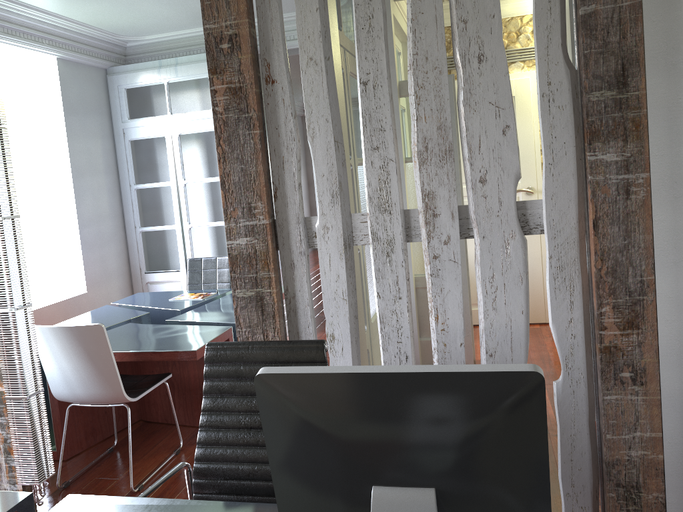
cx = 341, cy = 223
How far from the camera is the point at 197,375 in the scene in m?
3.76

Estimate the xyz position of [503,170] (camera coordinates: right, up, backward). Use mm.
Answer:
(548, 178, -2001)

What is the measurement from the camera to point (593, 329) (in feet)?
6.56

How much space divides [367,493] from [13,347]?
215cm

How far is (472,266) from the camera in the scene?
550 centimetres

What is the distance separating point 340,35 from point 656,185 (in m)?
1.68

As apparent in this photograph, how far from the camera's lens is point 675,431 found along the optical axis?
1.92 m

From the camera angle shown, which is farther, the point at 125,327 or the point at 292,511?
the point at 125,327

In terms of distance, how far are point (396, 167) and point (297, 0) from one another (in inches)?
27.3

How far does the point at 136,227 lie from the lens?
594cm

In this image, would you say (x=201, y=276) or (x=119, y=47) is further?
(x=119, y=47)

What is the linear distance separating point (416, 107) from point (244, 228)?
2.51ft

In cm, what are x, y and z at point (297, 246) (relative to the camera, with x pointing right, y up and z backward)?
(-16, -9, -220)

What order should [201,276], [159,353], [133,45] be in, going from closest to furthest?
[159,353] → [201,276] → [133,45]

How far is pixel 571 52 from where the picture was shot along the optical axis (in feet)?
10.6

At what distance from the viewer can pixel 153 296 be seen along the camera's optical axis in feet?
16.3

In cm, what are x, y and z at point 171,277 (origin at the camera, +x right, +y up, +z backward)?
(-170, -54, -590)

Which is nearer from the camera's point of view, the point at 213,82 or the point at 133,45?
the point at 213,82

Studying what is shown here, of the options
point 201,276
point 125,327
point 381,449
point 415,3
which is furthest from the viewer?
point 201,276

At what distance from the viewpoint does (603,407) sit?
6.44ft

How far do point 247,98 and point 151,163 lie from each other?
4.41m

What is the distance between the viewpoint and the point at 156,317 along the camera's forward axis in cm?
449

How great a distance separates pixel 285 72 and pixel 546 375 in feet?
10.0
